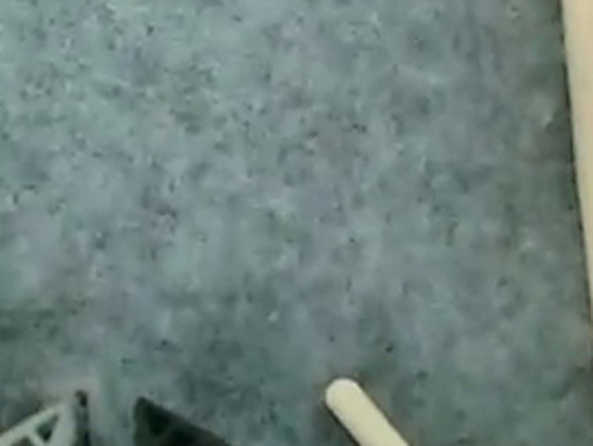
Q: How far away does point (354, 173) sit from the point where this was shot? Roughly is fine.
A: Around 167 mm.
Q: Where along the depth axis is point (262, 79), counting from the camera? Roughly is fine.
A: It's about 166 mm away.
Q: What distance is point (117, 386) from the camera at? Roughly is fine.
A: Looks like 156 mm.
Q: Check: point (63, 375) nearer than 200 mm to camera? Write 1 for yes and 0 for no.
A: 1
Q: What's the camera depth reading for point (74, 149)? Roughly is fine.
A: I'd say 160 mm.
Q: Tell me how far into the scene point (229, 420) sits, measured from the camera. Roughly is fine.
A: It's about 159 mm away.
